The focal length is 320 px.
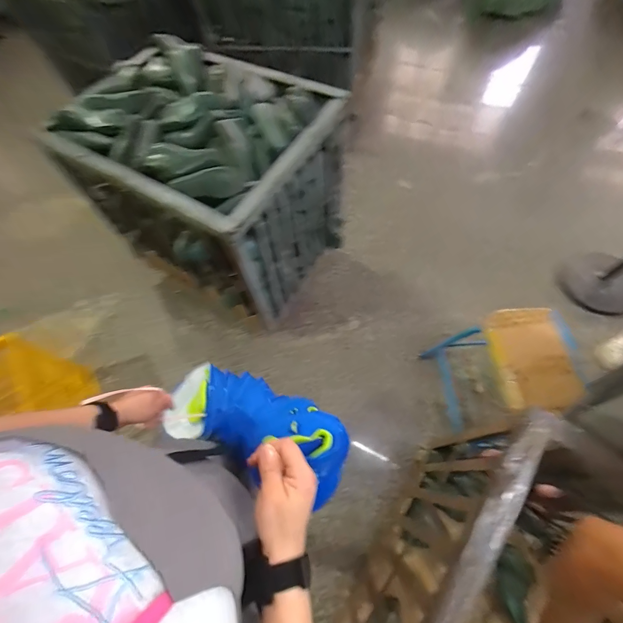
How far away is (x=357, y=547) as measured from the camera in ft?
3.560

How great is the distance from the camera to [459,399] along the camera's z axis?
125.9 centimetres

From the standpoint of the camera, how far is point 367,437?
50.97 inches

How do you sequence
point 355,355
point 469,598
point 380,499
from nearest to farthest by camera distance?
point 469,598, point 380,499, point 355,355

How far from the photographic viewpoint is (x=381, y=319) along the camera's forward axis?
1.489 m

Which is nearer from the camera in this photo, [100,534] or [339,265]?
[100,534]

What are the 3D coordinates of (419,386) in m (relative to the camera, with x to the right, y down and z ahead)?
(0.451, 0.313, 1.350)

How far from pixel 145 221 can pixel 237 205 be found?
0.505 meters

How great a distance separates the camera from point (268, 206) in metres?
0.846

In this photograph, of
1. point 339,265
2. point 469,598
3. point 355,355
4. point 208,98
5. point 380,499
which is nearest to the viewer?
point 469,598

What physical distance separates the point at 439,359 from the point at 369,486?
574mm

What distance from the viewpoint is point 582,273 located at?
4.873 feet

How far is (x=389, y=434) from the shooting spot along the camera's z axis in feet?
4.198

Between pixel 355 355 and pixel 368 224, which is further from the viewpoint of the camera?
pixel 368 224

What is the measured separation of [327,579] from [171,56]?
1839 mm

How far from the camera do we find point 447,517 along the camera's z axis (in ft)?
2.778

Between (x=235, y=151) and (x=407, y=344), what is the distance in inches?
39.77

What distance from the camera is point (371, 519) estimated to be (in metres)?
1.170

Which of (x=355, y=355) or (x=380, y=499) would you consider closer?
(x=380, y=499)

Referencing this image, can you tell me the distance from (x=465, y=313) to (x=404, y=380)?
39.0 centimetres

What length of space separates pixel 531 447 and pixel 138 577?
0.561m

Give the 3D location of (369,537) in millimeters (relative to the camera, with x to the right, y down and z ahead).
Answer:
(203, 798, 1141)

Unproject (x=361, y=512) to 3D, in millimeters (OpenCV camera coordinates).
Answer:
(180, 728, 1170)
